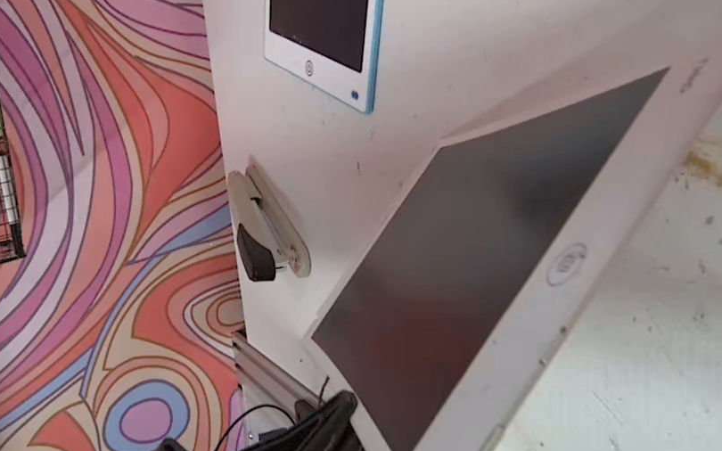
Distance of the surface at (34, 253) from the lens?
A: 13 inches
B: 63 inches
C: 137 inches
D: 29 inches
D
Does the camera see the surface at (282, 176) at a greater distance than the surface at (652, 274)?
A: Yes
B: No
A
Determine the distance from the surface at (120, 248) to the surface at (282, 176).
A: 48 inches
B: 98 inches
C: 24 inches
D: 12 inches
D
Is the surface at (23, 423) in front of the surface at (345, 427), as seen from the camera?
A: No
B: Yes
A
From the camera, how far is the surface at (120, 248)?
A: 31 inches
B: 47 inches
A
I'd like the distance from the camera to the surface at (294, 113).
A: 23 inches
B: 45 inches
A
